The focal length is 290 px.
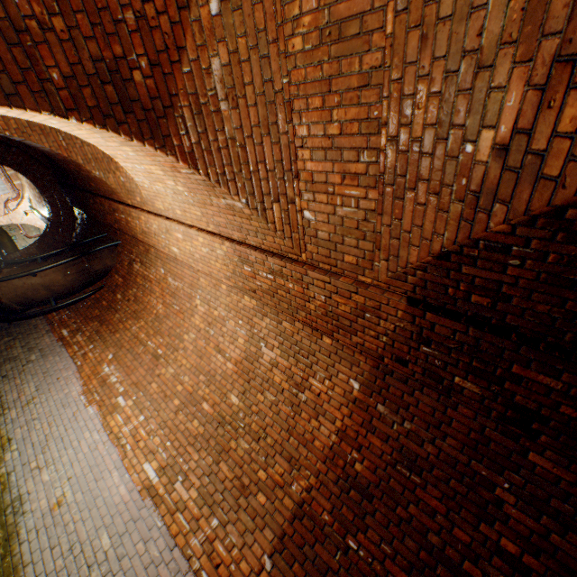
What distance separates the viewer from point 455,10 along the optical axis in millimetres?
1383

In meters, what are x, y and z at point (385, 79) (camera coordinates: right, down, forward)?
(0.61, -1.32, 1.83)

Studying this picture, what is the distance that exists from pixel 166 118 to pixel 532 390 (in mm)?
3772

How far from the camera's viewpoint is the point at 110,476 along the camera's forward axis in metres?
4.18

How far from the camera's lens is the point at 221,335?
5.06m

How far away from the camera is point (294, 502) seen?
3.45 m

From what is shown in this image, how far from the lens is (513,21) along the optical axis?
3.89ft

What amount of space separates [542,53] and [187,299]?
18.8 ft

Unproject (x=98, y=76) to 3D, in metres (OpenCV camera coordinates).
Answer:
(-1.67, -1.86, 2.53)

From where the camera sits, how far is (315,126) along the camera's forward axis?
2.33m

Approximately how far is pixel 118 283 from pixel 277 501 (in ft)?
22.4

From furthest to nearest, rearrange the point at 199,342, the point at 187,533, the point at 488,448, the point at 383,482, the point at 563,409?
the point at 199,342
the point at 187,533
the point at 383,482
the point at 488,448
the point at 563,409

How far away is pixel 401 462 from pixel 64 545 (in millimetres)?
4216

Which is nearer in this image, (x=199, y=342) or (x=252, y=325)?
(x=252, y=325)

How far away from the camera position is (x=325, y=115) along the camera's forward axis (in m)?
2.22

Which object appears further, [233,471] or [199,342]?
[199,342]

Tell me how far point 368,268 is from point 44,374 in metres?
7.13

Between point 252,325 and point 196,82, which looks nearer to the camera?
point 196,82

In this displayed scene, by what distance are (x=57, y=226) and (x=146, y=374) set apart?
8.82 m

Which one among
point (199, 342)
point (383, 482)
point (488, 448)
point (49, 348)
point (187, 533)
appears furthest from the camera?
point (49, 348)

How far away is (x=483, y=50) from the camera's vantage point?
52.2 inches

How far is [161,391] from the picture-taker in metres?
5.19

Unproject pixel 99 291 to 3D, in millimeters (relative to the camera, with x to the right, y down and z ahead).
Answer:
(-5381, 90, 8219)
